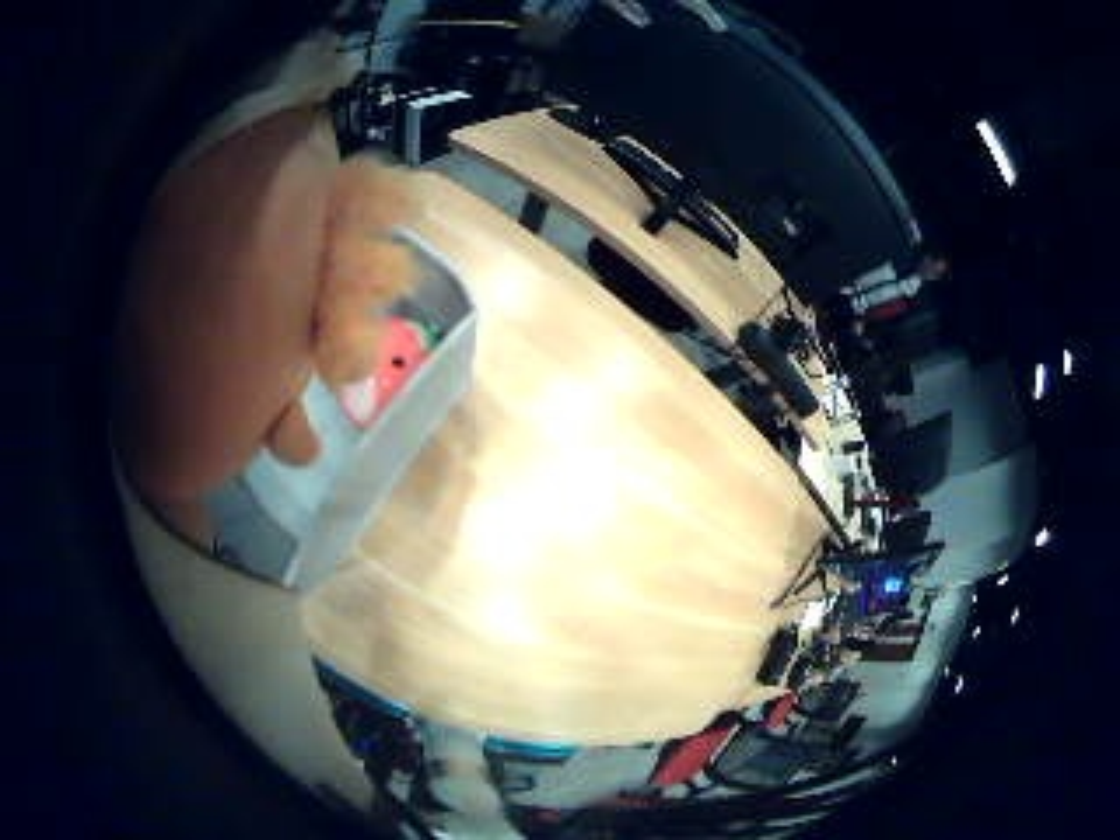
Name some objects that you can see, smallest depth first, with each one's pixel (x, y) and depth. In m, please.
- pink watermelon toy: [404, 344], 0.221 m
- wooden desk: [596, 544], 0.326 m
- black office chair: [782, 218], 0.394 m
- wooden desk: [554, 162], 0.445 m

